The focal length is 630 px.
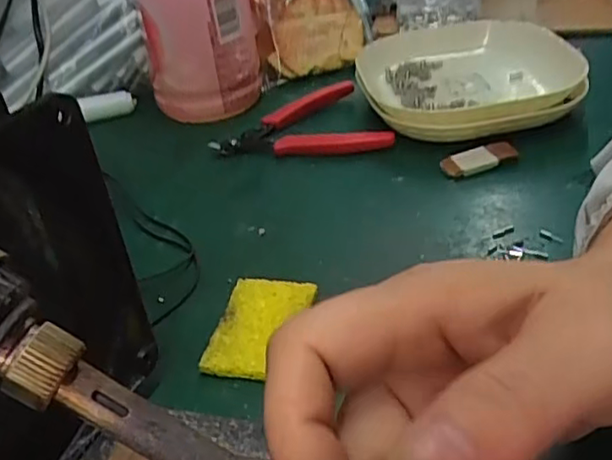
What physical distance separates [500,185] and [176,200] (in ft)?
0.628

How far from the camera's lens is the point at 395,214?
352 mm

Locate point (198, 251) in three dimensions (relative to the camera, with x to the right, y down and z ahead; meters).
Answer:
(-0.058, 0.012, 0.340)

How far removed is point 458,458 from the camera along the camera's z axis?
12.2 centimetres

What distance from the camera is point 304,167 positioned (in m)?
0.399

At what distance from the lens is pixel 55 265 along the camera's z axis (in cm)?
22.3

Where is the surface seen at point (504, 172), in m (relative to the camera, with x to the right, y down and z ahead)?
(0.117, -0.034, 0.372)

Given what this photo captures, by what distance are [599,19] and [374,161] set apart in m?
0.415

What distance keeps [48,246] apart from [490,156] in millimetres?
258

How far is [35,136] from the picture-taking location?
19.8 centimetres

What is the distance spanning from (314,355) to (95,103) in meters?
0.396

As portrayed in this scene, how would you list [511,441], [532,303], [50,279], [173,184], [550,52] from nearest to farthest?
[511,441] → [532,303] → [50,279] → [173,184] → [550,52]

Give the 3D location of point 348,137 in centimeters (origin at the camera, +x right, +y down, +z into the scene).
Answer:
(2.7, -5.8, 39.8)

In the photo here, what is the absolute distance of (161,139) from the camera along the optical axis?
446 mm

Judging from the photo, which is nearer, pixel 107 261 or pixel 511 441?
pixel 511 441

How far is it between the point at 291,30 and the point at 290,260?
23.6 cm

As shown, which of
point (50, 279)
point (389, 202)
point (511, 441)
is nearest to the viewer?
point (511, 441)

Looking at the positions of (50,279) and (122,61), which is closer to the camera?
(50,279)

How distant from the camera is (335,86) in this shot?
46.3cm

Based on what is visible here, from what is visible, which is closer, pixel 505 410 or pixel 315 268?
pixel 505 410

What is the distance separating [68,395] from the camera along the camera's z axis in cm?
10.5

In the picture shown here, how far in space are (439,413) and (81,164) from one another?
0.460 feet

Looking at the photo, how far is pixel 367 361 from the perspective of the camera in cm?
15.1
